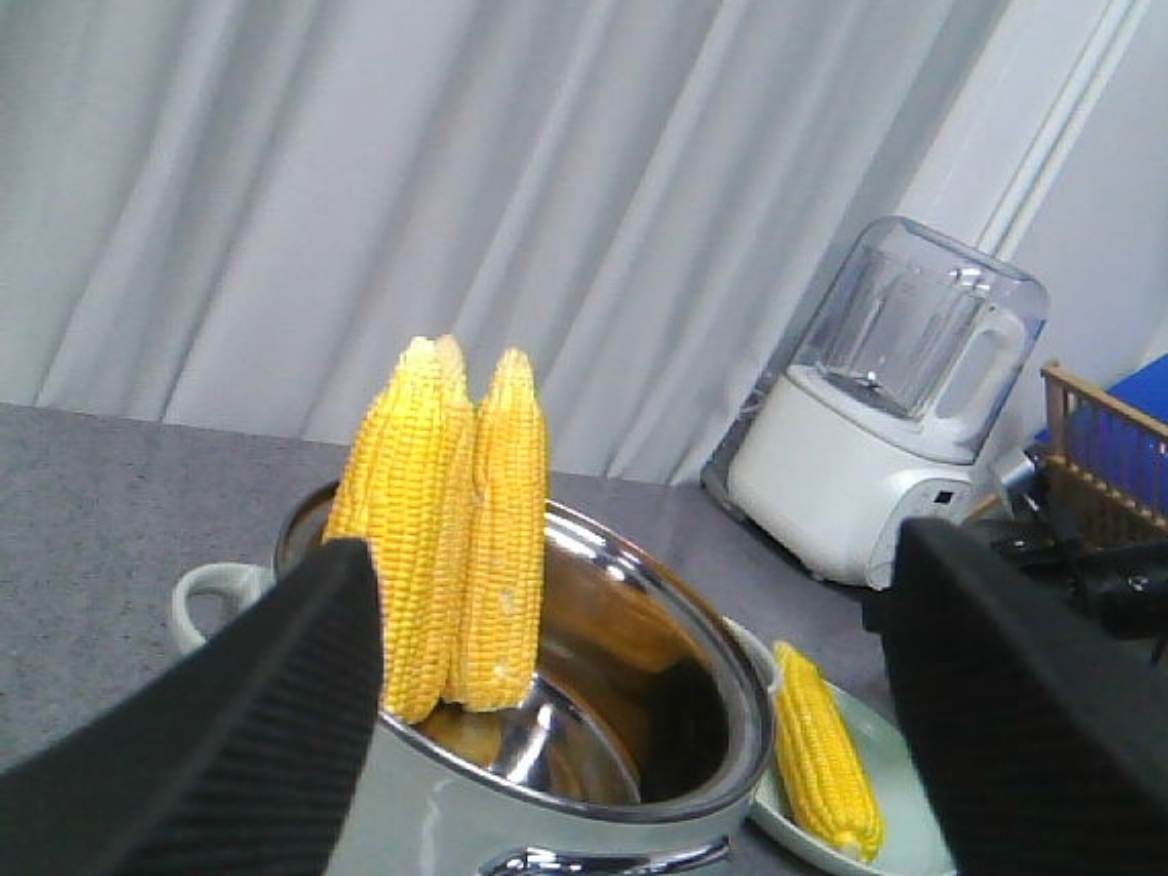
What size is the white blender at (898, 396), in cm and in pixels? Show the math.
Real size ≈ 36.2 cm
Edge pixels: (804, 565), (978, 253)
Size in pixels = √((978 - 804)² + (565 - 253)²) = 357 px
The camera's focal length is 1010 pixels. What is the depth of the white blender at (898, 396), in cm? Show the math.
Distance from the camera = focal length × real size / size in pixels = 1010 × 36.2 / 357 = 102.4 cm
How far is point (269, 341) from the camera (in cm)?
76.3
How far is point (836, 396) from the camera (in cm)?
104.2
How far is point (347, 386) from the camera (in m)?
0.840
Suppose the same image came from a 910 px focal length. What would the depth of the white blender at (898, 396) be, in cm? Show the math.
Distance from the camera = focal length × real size / size in pixels = 910 × 36.2 / 357 = 92.3 cm
